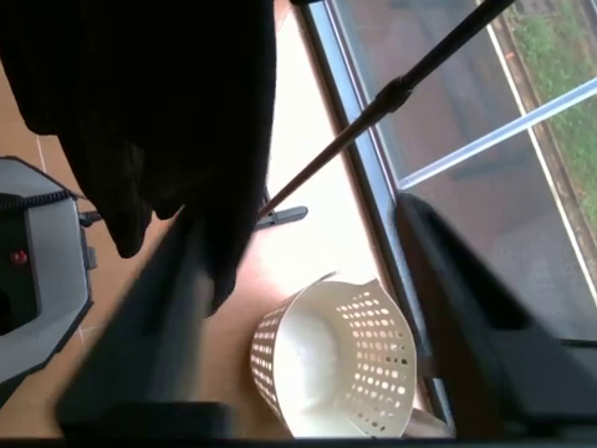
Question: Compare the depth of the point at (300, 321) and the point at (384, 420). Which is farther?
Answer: The point at (300, 321)

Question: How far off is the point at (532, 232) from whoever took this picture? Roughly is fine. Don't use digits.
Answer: Forty-one inches

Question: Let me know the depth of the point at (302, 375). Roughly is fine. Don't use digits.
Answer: Forty-seven inches

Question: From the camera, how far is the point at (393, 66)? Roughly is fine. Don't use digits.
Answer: Fifty-three inches

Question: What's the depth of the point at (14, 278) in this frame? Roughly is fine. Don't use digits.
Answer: Thirty-one inches

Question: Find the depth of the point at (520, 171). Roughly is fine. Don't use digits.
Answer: Forty-one inches

